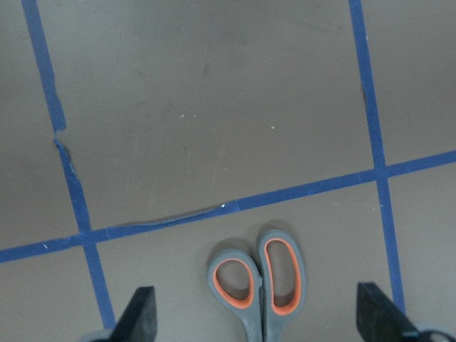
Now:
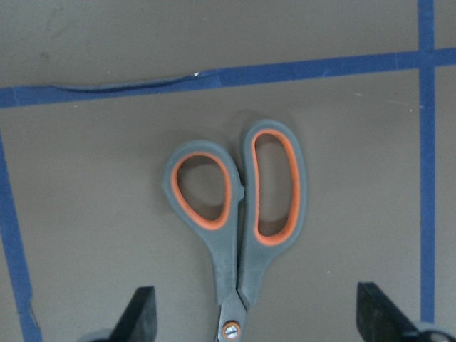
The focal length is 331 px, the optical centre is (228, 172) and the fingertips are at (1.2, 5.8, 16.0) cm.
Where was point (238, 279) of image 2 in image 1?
[263, 340]
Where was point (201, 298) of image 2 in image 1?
out of view
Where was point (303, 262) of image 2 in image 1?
[309, 322]
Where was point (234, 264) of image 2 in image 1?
[260, 330]
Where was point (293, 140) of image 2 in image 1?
[293, 243]
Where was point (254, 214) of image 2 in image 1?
[270, 295]
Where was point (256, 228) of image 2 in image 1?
[273, 303]
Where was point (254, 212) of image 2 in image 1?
[270, 293]
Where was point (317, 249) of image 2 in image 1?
[318, 312]
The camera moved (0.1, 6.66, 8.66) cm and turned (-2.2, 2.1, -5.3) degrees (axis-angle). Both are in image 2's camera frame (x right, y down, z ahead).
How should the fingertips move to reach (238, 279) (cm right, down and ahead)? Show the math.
Match in image 1: (263, 340)
Lens distortion: small
Without the rotation = (263, 340) rotated by (2.2, -2.1, 5.3) degrees = (236, 326)
Disparity in y = 326 − 279 = 47 px
Pixels from centre = 326 − 172 = 154 px
Depth = (focal length × move down − pixels from centre × move ahead) / disparity = (331 × 6.66 − 154 × 8.66) / 47 = (2204.46 − 1333.64) / 47 = 870.82 / 47 = 18.5 cm
Right of the camera = (x − centre x) × depth / focal length = (238 − 228) × 18.5 / 331 = 0.6 cm
Down from the camera = (y − centre y) × depth / focal length = (279 − 172) × 18.5 / 331 = 6.0 cm
Offset = (right, down, depth) − fingertips = (0.6, 6.0, 18.5) − (1.2, 5.8, 16.0) = (-0.6, 0.2, 2.5) cm
Would closing now pinch that exact spot? no
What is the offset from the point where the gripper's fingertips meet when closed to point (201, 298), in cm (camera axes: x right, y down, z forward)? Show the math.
Match in image 1: out of view, so can't triangulate
Depth ≈ 19.3 cm
Right of the camera = (x − centre x) × depth / focal length = (201 − 228) × 19.3 / 331 = -1.6 cm
Down from the camera = (y − centre y) × depth / focal length = (298 − 172) × 19.3 / 331 = 7.3 cm
Offset = (right, down, depth) − fingertips = (-1.6, 7.3, 19.3) − (1.2, 5.8, 16.0) = (-2.8, 1.5, 3.3) cm
Would closing now pinch that exact spot? no
